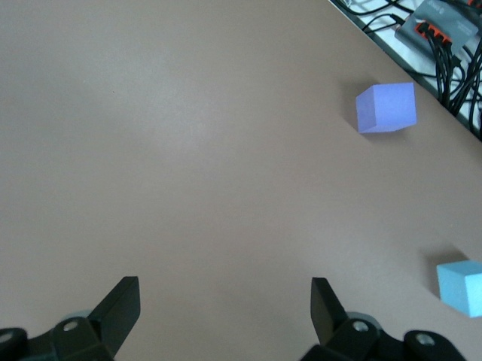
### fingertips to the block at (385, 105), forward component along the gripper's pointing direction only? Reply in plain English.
Only counting the approach direction, the block at (385, 105) is forward of the fingertip plane by 10.5 in.

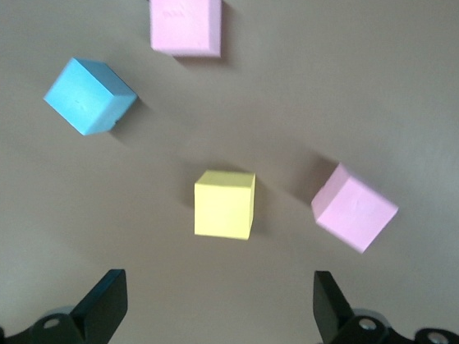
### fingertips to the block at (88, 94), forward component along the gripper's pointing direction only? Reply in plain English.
Only counting the approach direction, the block at (88, 94) is forward of the fingertip plane by 7.5 in.

